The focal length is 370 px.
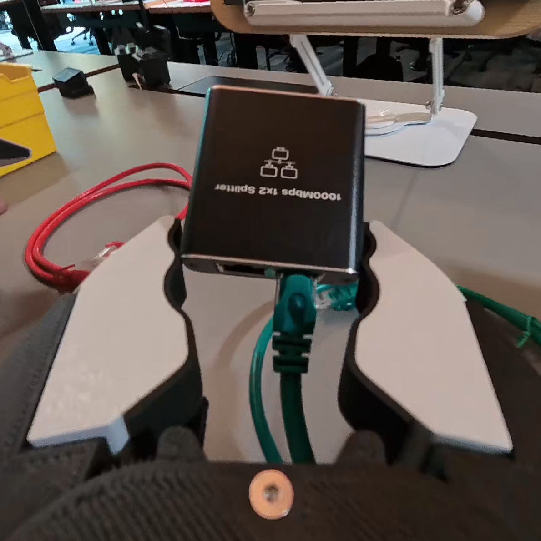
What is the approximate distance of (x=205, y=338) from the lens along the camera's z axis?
0.23 metres

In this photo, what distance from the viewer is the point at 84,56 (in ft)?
3.11

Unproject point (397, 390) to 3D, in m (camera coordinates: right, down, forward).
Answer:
(0.024, 0.022, 0.071)

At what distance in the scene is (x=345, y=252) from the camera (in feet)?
0.34

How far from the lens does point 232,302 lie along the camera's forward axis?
0.25m

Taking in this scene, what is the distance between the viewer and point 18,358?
0.08 m

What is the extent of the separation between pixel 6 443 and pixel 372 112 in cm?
49.0

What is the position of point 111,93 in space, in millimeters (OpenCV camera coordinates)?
(-295, -335, 659)

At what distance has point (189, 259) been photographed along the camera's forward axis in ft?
0.34

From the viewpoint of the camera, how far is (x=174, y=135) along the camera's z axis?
48.1 centimetres

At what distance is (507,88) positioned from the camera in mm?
2481

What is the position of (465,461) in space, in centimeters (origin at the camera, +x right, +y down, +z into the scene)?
(3.1, 3.0, 6.1)

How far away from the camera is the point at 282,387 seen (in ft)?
0.35

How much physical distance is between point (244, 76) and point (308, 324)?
2.272 feet
